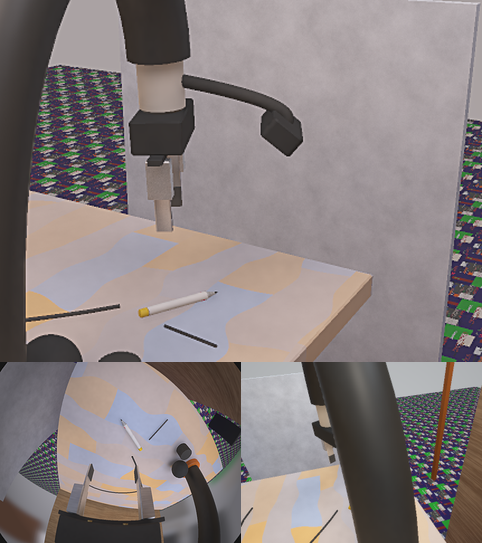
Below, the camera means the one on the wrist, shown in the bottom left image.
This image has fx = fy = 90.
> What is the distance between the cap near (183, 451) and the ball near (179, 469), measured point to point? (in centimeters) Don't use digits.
six centimetres
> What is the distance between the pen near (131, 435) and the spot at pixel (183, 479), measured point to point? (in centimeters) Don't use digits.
thirty-three centimetres
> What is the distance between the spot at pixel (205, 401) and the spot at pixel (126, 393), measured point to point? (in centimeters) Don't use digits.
ninety-three centimetres
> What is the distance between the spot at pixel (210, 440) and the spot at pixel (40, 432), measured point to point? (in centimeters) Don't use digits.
ninety-five centimetres
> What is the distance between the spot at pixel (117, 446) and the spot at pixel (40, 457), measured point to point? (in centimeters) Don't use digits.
two hundred thirty-four centimetres
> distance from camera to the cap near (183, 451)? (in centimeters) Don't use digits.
nineteen centimetres
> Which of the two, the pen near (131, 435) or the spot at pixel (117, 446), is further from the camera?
the spot at pixel (117, 446)
